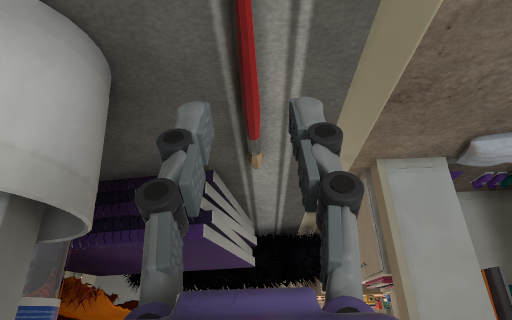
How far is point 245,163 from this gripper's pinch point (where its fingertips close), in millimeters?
162

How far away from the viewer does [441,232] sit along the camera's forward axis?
2.015 meters

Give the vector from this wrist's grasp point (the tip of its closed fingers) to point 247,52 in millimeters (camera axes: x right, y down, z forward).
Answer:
(-2, -42, 26)

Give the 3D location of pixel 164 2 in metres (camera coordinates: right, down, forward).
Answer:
(-0.040, -0.069, 0.141)

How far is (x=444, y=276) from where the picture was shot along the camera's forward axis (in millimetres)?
1902

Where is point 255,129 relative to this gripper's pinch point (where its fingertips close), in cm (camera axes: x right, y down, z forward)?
(0.2, -1.1, 8.9)

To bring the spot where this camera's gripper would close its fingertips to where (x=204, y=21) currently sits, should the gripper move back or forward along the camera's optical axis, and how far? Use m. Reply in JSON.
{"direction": "forward", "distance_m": 0.021}

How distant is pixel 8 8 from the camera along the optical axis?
0.128 m

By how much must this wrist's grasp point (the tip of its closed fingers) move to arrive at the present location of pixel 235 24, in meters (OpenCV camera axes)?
(-0.008, -0.054, 0.023)

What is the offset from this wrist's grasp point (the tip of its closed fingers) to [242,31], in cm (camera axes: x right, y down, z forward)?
(-0.4, -4.8, 1.5)

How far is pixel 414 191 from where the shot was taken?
2.138 meters

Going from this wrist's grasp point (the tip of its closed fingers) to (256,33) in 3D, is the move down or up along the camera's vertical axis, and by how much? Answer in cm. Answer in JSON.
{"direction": "up", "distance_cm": 5.2}

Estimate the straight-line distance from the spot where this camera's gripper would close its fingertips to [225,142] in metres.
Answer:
0.127

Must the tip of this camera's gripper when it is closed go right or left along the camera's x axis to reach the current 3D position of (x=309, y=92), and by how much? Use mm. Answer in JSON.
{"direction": "right", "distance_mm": 36}

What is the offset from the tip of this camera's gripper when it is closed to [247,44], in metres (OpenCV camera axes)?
(-0.002, -0.045, 0.022)

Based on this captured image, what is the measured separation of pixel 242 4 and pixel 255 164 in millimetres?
150

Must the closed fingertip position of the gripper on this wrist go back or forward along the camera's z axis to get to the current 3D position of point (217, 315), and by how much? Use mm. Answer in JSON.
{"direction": "back", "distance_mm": 70}

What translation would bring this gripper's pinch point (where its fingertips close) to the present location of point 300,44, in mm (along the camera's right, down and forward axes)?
(25, -49, 35)
